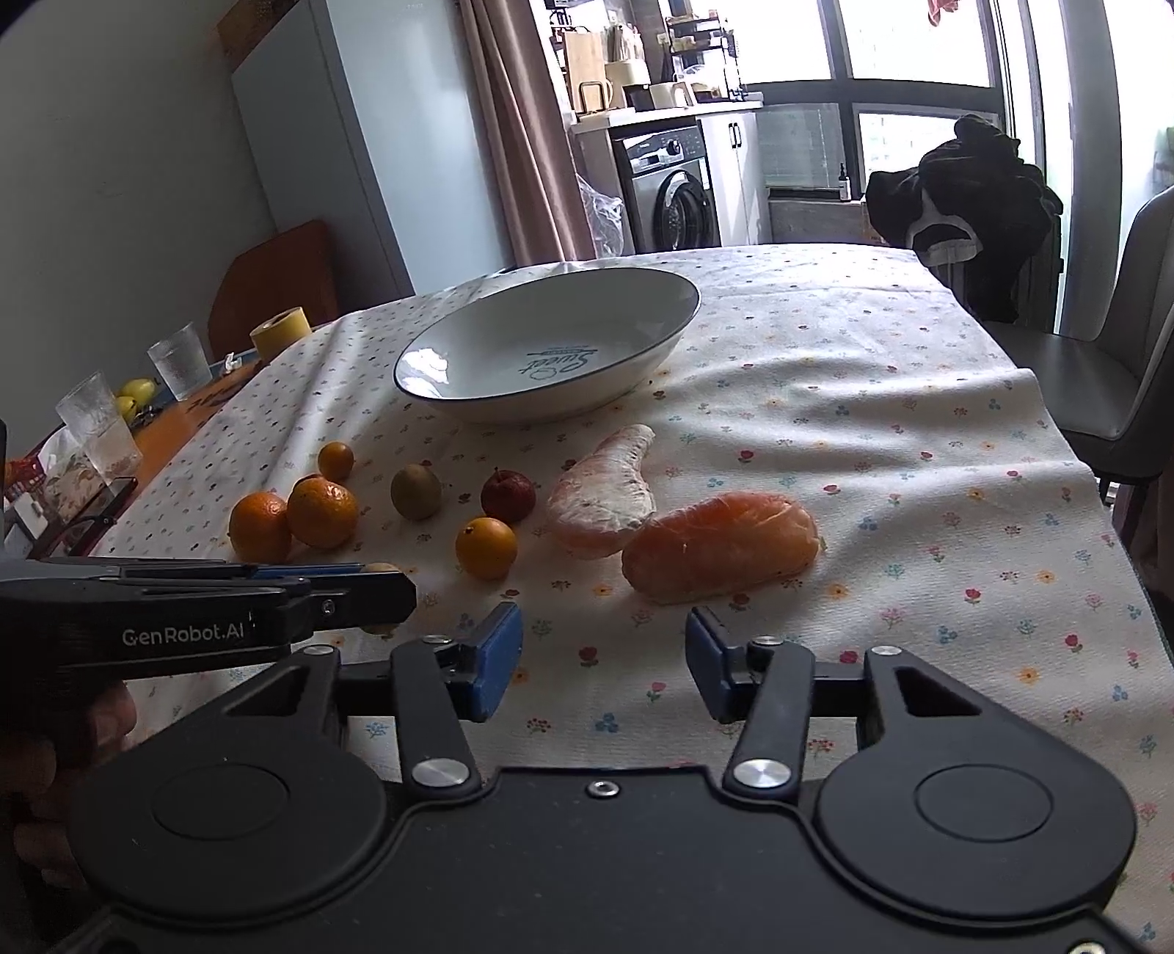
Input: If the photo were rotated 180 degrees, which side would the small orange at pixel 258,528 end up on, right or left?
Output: right
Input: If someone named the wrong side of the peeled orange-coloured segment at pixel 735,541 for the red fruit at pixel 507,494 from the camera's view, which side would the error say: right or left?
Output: right
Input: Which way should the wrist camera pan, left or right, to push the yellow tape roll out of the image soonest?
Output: right
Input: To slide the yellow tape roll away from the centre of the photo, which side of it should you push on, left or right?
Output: right
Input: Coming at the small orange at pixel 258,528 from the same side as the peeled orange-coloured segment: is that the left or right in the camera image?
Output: right
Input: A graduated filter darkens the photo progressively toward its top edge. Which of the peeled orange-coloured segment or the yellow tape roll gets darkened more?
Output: the yellow tape roll
